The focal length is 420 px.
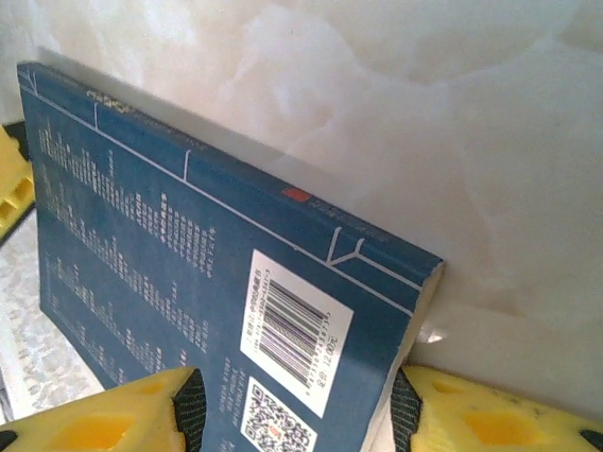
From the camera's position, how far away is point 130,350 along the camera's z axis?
0.536 feet

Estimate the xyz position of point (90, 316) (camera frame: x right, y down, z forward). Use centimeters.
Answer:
(-9.3, 4.0, 18.1)

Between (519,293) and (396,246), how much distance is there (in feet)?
0.07

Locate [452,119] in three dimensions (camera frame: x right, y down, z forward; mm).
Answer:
(26, -18, 72)

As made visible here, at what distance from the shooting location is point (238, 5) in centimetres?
9.7

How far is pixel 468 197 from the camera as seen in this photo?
0.243ft

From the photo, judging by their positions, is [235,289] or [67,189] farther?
[67,189]

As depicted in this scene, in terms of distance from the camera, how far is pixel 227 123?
0.11 m

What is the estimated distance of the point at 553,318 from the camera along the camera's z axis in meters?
0.07

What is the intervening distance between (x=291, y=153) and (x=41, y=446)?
7.2 centimetres

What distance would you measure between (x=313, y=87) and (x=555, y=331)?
0.07m

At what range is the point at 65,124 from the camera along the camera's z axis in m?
0.15

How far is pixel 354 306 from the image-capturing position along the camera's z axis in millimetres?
87

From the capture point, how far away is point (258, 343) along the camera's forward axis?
0.362ft

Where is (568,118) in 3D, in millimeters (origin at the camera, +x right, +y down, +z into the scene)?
(39, -16, 62)

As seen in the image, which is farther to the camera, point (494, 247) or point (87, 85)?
point (87, 85)

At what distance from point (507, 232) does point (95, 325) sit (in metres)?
0.17

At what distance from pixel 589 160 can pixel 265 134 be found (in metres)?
0.07

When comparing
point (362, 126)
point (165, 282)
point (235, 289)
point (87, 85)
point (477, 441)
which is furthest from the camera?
point (87, 85)

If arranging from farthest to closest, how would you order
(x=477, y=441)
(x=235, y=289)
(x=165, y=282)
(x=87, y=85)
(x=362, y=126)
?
(x=87, y=85) → (x=165, y=282) → (x=235, y=289) → (x=362, y=126) → (x=477, y=441)

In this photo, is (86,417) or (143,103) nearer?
(86,417)

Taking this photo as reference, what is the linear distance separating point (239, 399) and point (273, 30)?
100mm

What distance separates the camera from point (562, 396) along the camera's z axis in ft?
0.24
